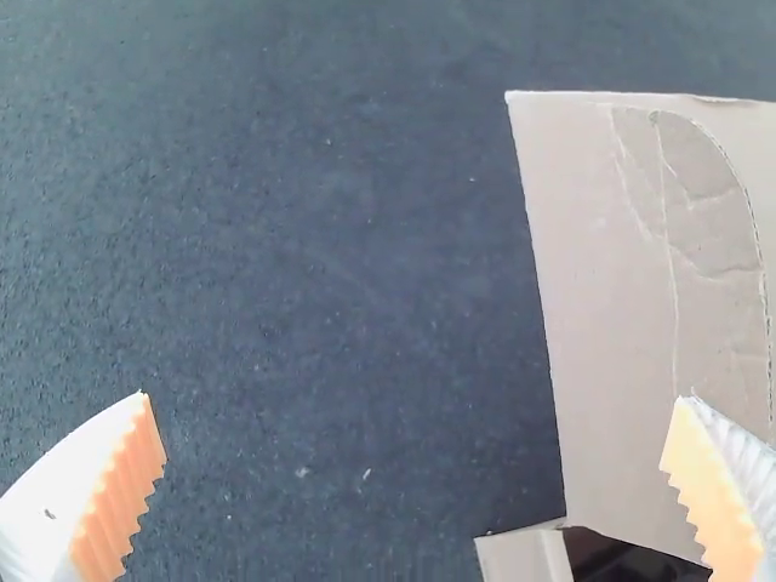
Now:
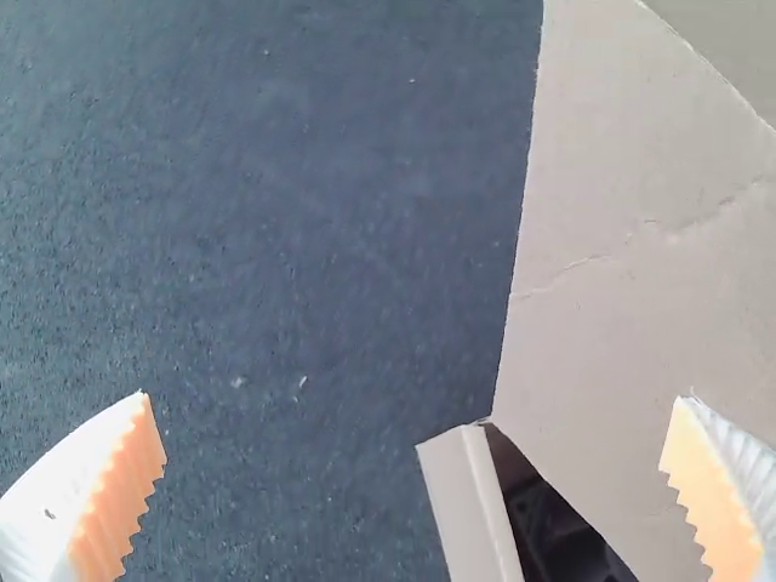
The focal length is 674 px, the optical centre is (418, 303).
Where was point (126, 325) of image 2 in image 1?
[188, 410]
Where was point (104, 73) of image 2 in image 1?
[161, 149]
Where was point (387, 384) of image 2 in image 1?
[447, 477]
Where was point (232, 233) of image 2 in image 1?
[296, 325]
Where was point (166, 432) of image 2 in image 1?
[228, 517]
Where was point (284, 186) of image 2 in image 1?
[348, 280]
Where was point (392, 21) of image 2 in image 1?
[449, 116]
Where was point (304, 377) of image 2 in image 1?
[368, 470]
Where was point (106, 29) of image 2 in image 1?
[160, 102]
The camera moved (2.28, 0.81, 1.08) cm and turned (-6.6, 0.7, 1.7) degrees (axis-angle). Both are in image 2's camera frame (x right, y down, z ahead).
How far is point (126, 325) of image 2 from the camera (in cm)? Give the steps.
In image 1: (188, 410)
Lens distortion: too large to triangulate
Estimated depth ≈ 25.4 cm
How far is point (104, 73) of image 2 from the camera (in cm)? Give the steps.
In image 1: (161, 149)
Lens distortion: too large to triangulate
Estimated depth ≈ 28.7 cm
